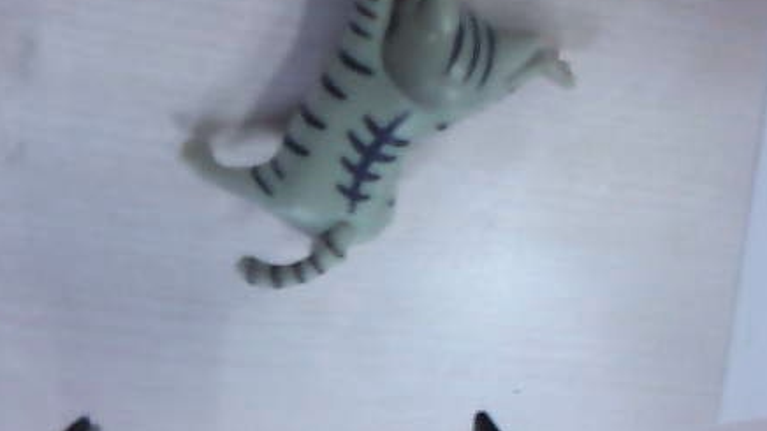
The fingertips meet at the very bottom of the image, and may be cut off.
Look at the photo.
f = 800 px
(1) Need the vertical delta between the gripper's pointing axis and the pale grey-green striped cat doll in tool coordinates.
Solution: up 2.8 cm
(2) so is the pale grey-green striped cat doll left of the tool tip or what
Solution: no
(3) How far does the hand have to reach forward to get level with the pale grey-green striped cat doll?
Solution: approximately 4.0 cm
